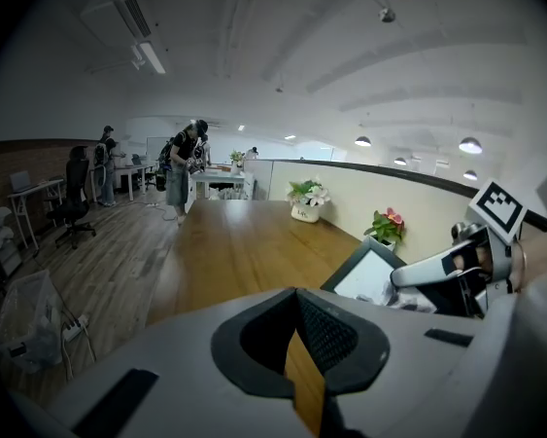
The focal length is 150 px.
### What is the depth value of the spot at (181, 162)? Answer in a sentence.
It's roughly 1.76m from the lens.

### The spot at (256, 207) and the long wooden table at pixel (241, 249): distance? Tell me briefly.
Somewhere around 0.39m.

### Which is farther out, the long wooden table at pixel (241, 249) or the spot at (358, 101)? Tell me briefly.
The spot at (358, 101).

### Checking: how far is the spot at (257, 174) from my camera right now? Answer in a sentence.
I'd say 1.83m.

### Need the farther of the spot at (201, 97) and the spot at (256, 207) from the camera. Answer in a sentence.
My answer is the spot at (201, 97).

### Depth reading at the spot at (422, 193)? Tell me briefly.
0.28m from the camera.

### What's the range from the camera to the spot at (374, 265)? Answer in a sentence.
It's about 0.16m away.

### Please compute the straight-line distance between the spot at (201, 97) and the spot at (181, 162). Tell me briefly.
Estimated: 3.19m.

